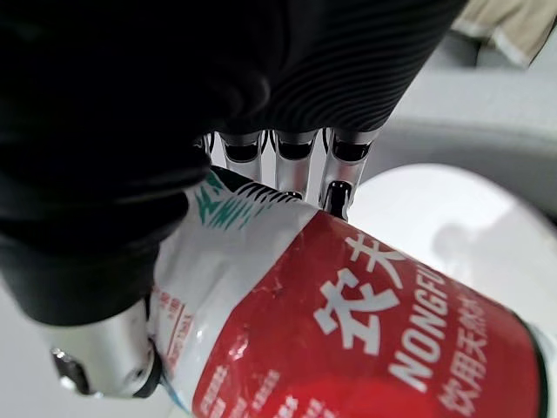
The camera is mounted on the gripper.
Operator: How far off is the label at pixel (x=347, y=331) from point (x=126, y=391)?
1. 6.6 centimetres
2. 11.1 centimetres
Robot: 1. 6.6 centimetres
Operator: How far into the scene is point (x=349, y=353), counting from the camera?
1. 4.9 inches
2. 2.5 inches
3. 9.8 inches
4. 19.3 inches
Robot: 2. 2.5 inches
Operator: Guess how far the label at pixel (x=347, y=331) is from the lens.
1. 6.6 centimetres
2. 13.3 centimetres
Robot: 1. 6.6 centimetres
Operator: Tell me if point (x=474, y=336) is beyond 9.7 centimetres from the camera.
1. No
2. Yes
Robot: 1. No
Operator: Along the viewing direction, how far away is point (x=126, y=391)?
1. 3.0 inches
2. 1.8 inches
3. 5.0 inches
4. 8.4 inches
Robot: 1. 3.0 inches
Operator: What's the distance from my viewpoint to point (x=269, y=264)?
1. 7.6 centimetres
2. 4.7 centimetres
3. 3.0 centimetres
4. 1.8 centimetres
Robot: 1. 7.6 centimetres
